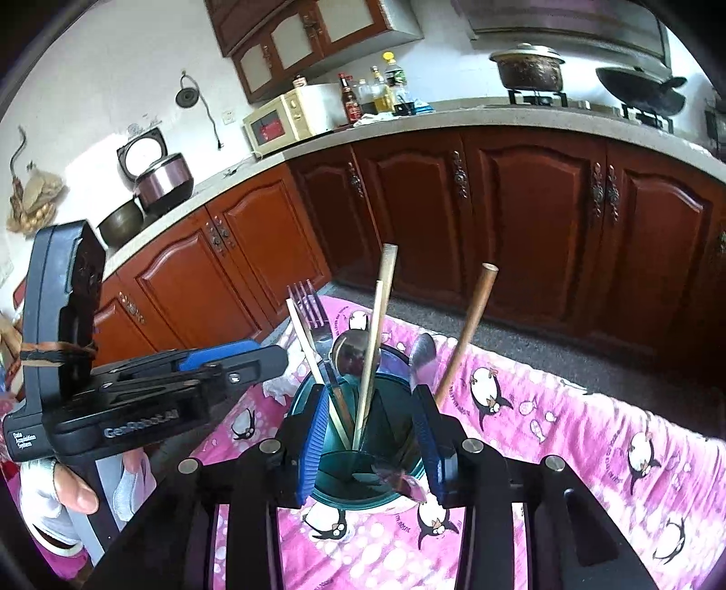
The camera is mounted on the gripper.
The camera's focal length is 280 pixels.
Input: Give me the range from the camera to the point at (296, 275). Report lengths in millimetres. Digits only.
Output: 1321
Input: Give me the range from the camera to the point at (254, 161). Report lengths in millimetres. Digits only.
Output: 1369
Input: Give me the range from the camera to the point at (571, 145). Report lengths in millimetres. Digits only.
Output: 434
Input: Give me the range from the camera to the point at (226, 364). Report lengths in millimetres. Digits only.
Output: 133
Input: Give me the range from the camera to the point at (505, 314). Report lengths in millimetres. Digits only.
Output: 949
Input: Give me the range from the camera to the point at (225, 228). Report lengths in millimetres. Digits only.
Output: 975
